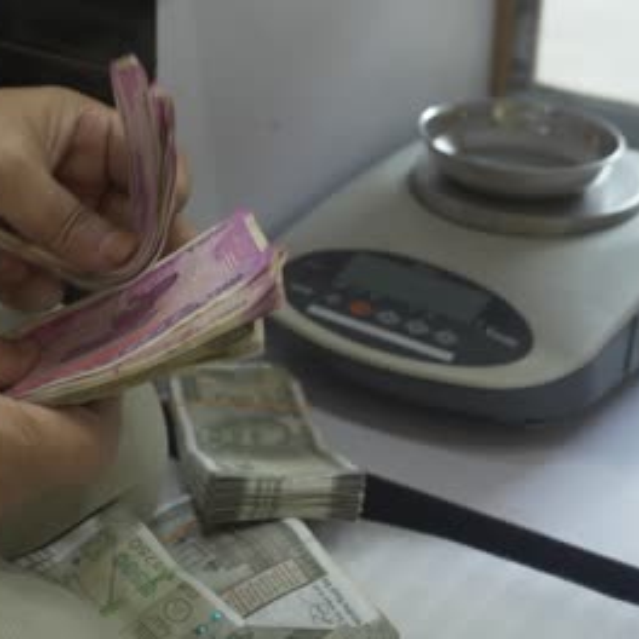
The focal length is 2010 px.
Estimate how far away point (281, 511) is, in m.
0.989
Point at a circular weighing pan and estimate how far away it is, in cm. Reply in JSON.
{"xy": [533, 211], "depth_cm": 113.7}
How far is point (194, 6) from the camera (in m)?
1.063
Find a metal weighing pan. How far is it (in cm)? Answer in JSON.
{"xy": [519, 146], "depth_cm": 121.4}
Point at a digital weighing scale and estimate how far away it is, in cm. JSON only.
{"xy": [511, 265], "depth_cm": 111.1}
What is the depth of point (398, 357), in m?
1.057
